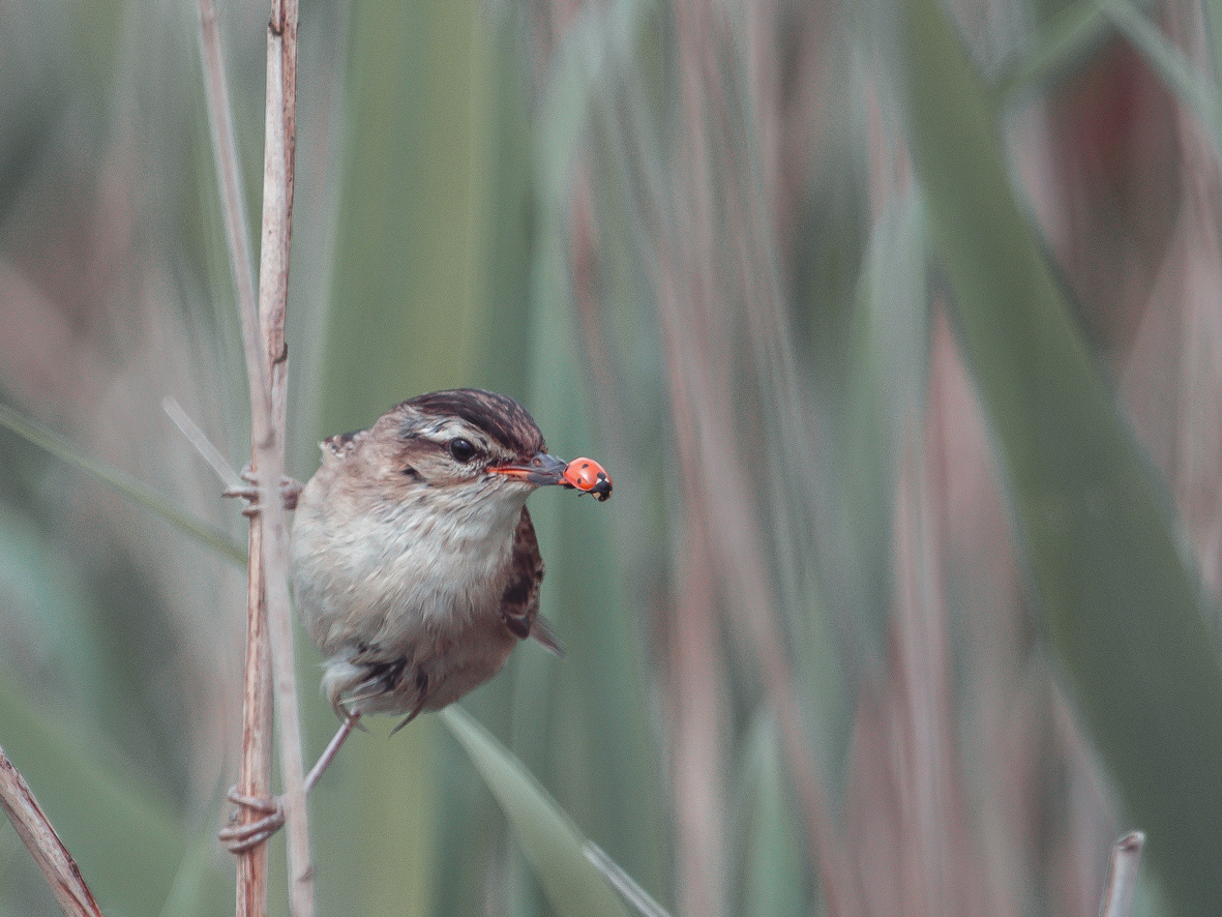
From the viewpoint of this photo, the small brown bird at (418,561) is 30.0 centimeters away.
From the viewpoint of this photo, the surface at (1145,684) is 28.7 centimeters away.
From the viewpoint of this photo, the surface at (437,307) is 28.1 centimeters away.
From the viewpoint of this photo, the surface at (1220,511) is 39.4 centimeters away.
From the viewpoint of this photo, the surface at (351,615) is 29.5 centimeters away.
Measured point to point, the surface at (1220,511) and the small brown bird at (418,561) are 18.1 centimeters apart.
